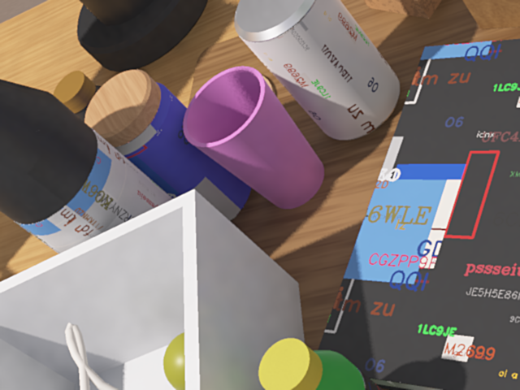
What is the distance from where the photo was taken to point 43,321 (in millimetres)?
687

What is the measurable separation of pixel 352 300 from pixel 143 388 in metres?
0.173

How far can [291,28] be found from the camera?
0.643m

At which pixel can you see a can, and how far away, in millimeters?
(322, 62), 668 millimeters

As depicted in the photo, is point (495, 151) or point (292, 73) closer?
point (495, 151)

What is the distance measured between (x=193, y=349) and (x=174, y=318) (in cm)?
15.9

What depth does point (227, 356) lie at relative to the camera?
1.837 feet

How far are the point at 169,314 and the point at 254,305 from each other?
9.6cm

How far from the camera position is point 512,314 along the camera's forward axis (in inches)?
22.24

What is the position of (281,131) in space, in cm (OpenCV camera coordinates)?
(1.4, -4.2, 67.8)

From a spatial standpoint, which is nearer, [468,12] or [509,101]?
[509,101]

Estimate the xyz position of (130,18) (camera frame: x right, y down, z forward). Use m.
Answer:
(-0.117, -0.160, 0.925)

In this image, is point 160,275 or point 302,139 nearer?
point 160,275

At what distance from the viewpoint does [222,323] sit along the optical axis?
0.569 m

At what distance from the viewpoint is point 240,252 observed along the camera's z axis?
628 millimetres

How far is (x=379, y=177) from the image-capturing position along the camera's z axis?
675mm

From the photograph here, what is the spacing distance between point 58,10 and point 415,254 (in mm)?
604

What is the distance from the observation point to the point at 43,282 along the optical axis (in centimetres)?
65.4
